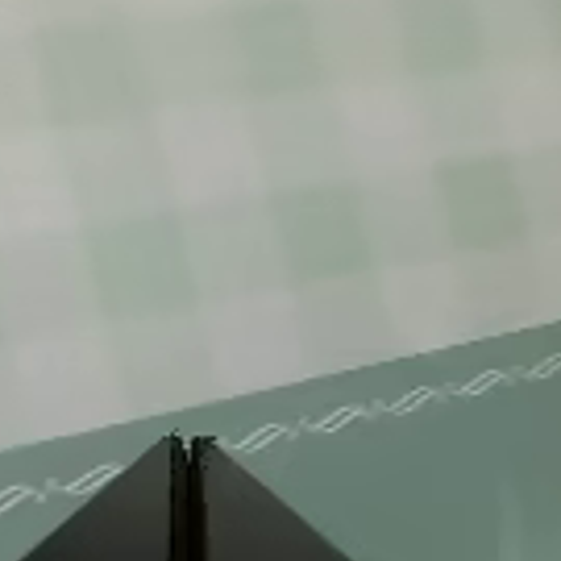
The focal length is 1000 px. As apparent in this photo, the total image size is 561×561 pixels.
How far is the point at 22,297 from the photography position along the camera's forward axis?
37.1cm

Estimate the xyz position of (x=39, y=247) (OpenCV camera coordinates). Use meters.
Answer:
(-0.092, -0.013, 0.376)

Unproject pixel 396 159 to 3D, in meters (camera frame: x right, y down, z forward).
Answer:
(0.050, -0.052, 0.441)

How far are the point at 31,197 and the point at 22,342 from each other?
5.6 cm

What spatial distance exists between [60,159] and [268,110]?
0.299 feet

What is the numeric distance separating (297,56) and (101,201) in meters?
0.108

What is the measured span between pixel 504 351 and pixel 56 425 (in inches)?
7.97

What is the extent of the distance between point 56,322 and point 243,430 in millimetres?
87

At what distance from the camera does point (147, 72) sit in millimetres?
401

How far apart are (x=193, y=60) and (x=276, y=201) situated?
0.219ft

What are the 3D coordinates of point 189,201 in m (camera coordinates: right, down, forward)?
(-0.037, -0.032, 0.401)

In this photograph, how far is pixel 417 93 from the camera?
44.8 cm

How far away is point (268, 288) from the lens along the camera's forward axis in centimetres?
41.1

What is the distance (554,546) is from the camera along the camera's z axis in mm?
452

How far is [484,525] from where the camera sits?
0.439 m

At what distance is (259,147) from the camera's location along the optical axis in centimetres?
41.7

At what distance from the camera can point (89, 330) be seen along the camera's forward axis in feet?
1.246

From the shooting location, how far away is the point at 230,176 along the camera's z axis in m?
0.410
